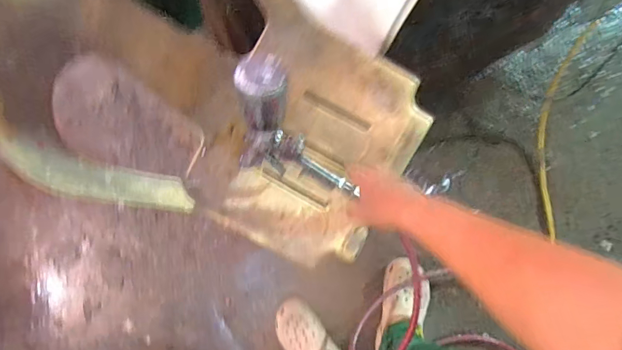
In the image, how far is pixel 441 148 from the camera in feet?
3.681

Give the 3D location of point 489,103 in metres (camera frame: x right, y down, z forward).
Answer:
(0.478, -0.193, 1.104)

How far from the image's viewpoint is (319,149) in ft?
2.402

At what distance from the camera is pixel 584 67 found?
1.121m

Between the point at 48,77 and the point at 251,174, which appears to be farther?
the point at 251,174

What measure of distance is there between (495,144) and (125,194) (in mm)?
959

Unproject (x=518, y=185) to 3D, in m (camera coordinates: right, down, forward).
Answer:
(0.559, 0.028, 1.124)

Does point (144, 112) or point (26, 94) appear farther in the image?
point (144, 112)

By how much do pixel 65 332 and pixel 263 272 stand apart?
1.899ft

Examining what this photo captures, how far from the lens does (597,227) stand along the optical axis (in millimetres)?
1152

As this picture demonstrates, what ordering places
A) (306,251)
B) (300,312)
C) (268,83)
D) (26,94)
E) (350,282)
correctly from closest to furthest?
1. (26,94)
2. (268,83)
3. (306,251)
4. (300,312)
5. (350,282)

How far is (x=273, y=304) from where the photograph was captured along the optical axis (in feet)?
3.713

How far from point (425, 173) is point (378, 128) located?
47.5 cm

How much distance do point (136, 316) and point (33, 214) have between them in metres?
0.408

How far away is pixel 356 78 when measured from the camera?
0.699 metres

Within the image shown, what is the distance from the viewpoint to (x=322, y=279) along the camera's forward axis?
1.228m

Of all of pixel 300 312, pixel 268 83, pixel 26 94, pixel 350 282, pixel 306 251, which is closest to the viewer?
pixel 26 94

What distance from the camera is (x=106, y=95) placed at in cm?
109.0

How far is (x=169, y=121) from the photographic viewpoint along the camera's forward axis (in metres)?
1.114

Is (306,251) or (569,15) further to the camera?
(569,15)

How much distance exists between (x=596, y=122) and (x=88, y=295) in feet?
4.838

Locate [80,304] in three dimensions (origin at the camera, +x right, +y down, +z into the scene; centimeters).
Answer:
(-64.3, 35.8, 110.8)

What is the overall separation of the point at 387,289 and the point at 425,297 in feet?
0.315
